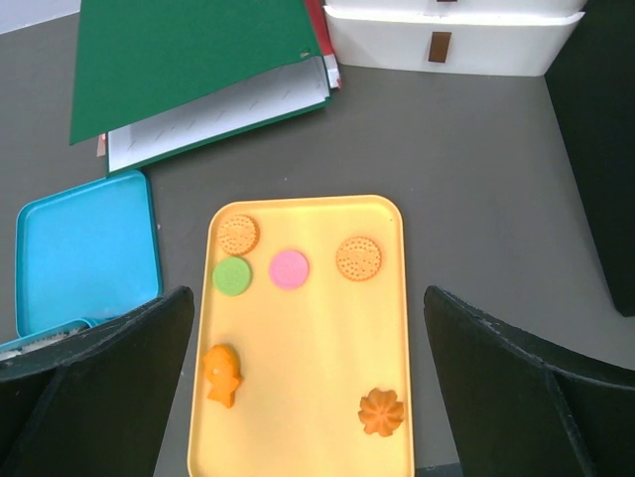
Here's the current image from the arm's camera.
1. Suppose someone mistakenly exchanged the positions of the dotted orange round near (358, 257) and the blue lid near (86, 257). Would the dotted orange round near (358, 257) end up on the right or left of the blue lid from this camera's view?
left
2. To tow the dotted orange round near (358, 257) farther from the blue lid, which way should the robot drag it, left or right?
right
